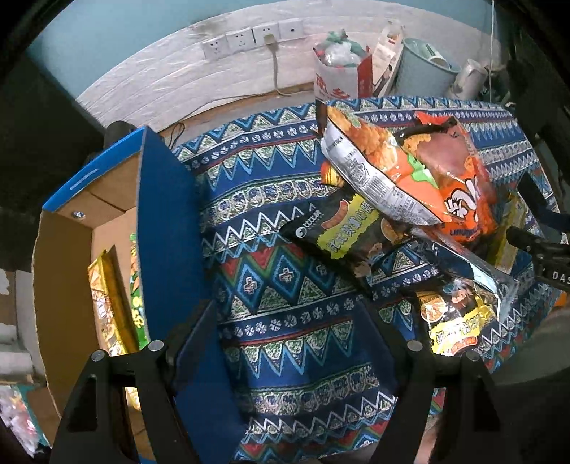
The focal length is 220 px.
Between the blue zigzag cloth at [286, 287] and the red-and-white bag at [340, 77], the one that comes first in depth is the blue zigzag cloth.
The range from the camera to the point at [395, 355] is 0.063 m.
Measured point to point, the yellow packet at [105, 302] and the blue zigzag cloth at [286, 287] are 0.224 m apart.
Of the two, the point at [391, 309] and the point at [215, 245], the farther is the point at [215, 245].
